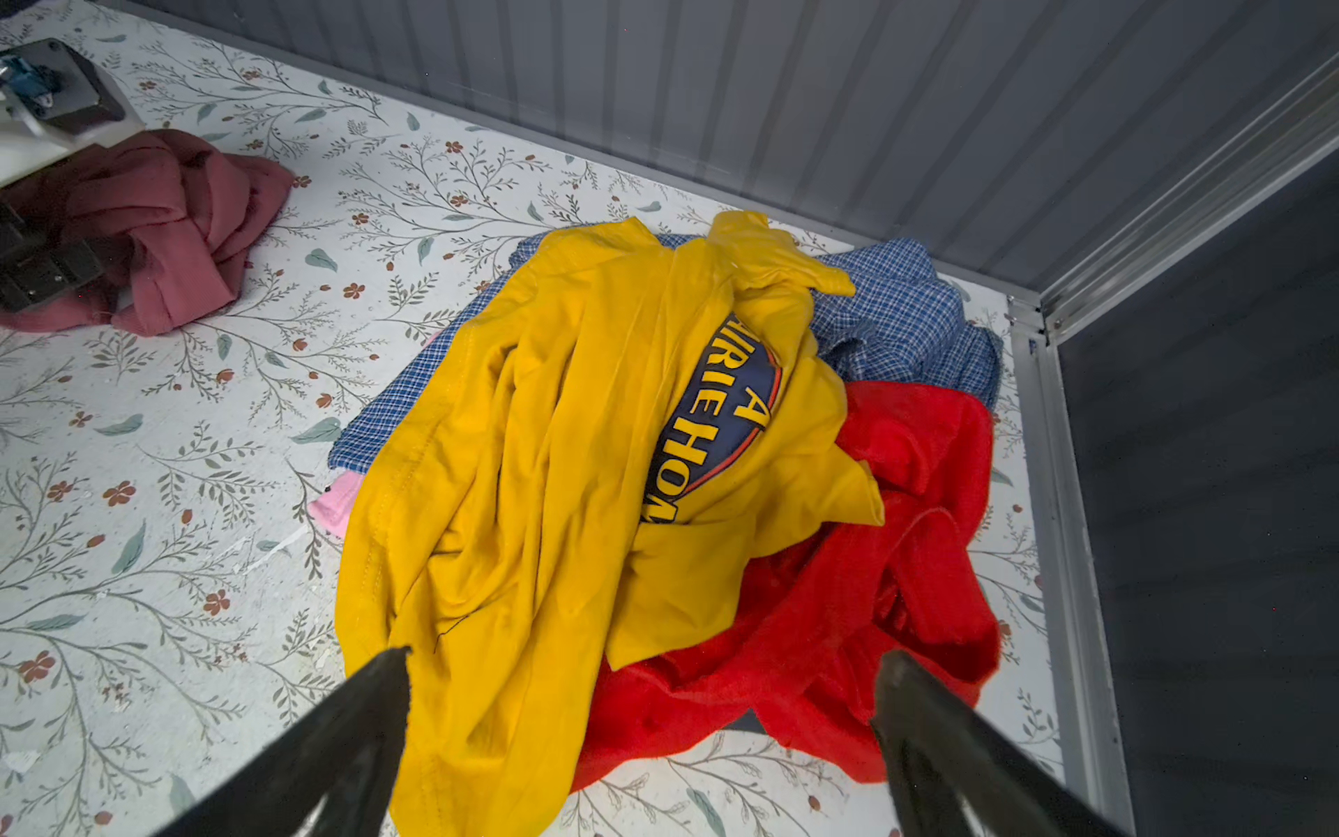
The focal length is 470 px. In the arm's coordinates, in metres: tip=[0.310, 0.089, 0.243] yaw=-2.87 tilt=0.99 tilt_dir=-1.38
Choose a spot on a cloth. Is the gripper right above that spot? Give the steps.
Cloth: pixel (504, 568)
Where the gripper would land: (599, 688)
Gap right in the image ≈ -0.055 m
Gap up in the image ≈ 0.053 m
Image right, in the arm's axes = (cos(yaw), sin(yaw)) = (cos(-2.87), sin(-2.87)) = (-0.963, -0.268)
Image up, in the arm's axes = (-sin(yaw), cos(yaw)) = (0.268, -0.963)
Move = gap right × image right + gap up × image up = -0.055 × (-0.963, -0.268) + 0.053 × (0.268, -0.963) = (0.067, -0.036) m
New position = tip + move = (0.310, 0.089) + (0.067, -0.036) = (0.377, 0.053) m
Distance to move = √(0.067² + (-0.036)²) = 0.076 m
Lined up (within 0.02 m)? 0.076 ≥ 0.02, so no
